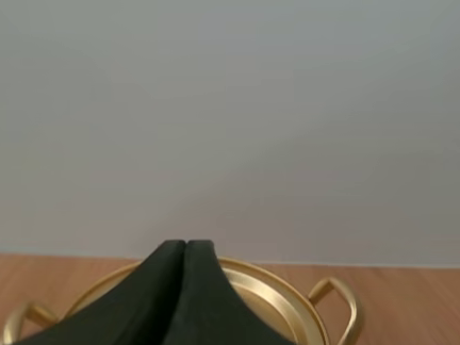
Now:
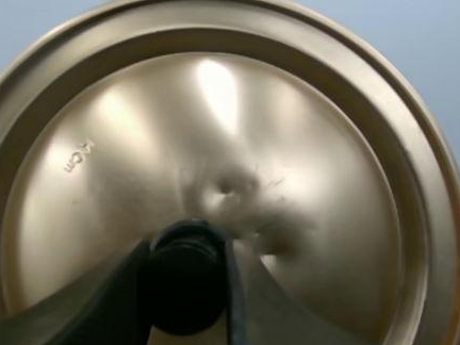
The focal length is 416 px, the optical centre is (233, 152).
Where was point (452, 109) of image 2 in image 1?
out of view
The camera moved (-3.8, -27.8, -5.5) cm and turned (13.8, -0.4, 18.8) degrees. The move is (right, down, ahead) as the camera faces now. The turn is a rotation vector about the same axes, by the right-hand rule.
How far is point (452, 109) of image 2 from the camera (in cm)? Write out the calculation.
Match in image 1: out of view, so can't triangulate
Estimated depth ≈ 44.1 cm
